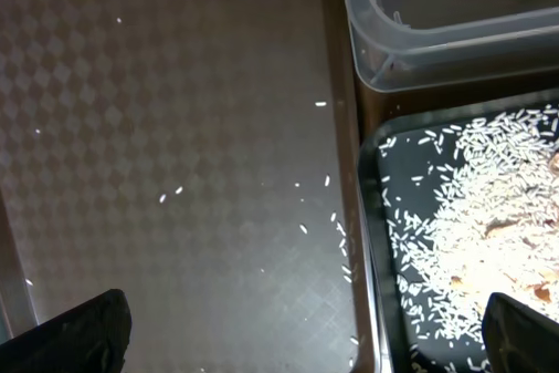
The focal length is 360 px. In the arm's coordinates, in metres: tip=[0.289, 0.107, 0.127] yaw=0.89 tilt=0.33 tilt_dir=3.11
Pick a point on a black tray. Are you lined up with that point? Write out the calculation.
Black tray: pixel (388, 271)
Going straight down, the gripper lands at: (347, 212)
Offset right in the picture: about 0.027 m
Offset up in the picture: about -0.036 m
Picture right, in the arm's axes = (cos(yaw), sin(yaw)) = (cos(0.89), sin(0.89)) = (0.629, 0.777)
Picture up, in the arm's axes = (-sin(yaw), cos(yaw)) = (-0.777, 0.629)
Move = offset right * picture right + offset up * picture up = 0.027 * (0.629, 0.777) + (-0.036) * (-0.777, 0.629) = (0.045, -0.002) m
New position = tip + move = (0.289, 0.107) + (0.045, -0.002) = (0.334, 0.105) m
Length of the move = sqrt(0.045^2 + (-0.002)^2) = 0.045 m
Lined up (within 0.02 m)? 0.045 >= 0.02, so no
